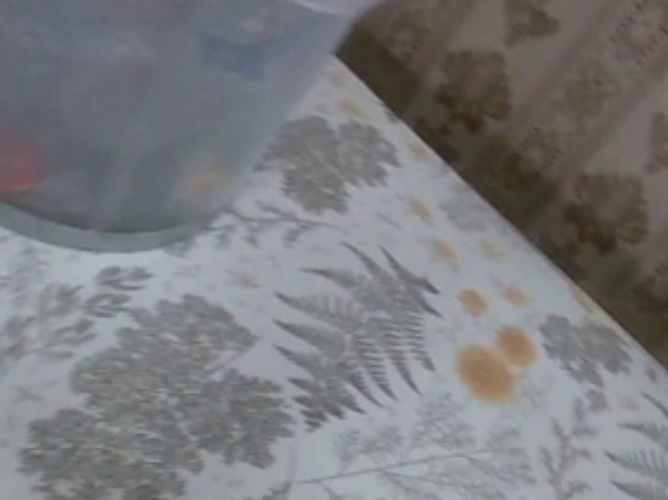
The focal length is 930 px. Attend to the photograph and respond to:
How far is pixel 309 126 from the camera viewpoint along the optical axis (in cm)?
64.9

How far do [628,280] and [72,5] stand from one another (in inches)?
19.79

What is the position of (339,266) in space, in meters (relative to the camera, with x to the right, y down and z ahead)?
(0.003, 0.011, 0.574)

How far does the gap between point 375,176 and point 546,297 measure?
14.5cm

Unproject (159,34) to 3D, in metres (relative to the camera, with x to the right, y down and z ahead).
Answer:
(-0.071, -0.088, 0.385)

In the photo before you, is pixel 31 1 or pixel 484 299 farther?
pixel 484 299

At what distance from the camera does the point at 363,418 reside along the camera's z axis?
1.653 feet

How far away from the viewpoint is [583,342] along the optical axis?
0.633 m

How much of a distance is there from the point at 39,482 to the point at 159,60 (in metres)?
0.191

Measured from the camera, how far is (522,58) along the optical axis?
710 millimetres

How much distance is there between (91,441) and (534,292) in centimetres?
34.0

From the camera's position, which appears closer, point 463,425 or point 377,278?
point 463,425

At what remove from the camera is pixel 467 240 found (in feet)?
2.124

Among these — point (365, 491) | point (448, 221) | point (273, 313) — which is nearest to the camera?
point (365, 491)

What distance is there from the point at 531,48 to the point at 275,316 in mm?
315

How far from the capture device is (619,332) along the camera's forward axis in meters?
0.661

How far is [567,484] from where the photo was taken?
541 mm

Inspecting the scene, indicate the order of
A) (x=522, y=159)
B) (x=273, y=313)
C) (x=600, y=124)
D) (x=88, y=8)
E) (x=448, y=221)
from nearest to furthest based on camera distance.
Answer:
(x=88, y=8)
(x=273, y=313)
(x=448, y=221)
(x=600, y=124)
(x=522, y=159)

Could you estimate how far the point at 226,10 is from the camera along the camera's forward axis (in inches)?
14.86

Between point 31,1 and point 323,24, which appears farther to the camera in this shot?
point 323,24

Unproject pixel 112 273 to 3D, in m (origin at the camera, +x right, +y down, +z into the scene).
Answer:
(-0.118, 0.013, 0.490)

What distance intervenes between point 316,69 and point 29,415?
0.222 metres

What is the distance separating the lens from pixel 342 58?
2.647ft
